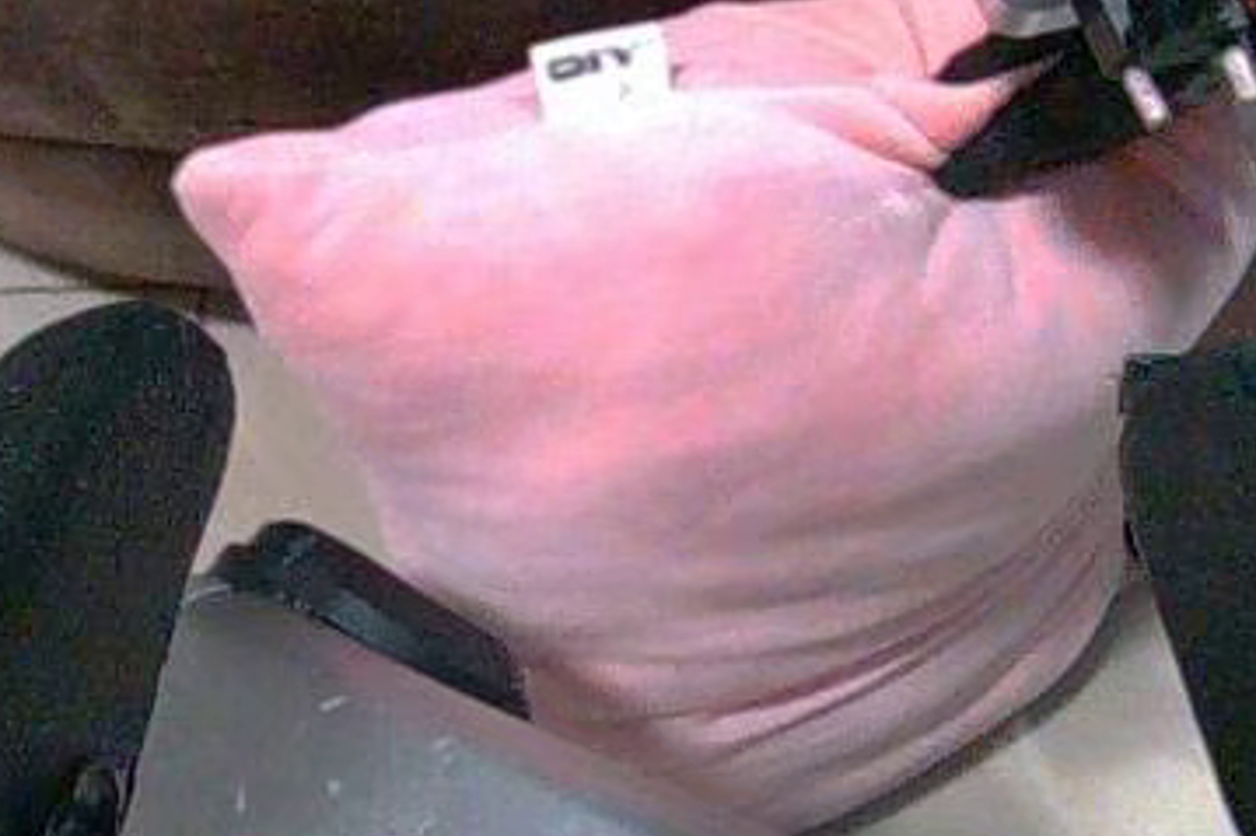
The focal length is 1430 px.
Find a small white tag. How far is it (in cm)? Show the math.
Position in the image: (600, 64)
Opposite edges: (539, 86), (666, 61)
Size in the image = √((666 - 539)² + (86 - 61)²) = 129 px
Real size ≈ 2.9 cm
Distance = focal length · real size / size in the image = 1430 · 2.9 / 129 = 32.1 cm
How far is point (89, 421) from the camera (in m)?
0.08
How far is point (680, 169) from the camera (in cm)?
31.7
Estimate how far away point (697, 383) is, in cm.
33.7
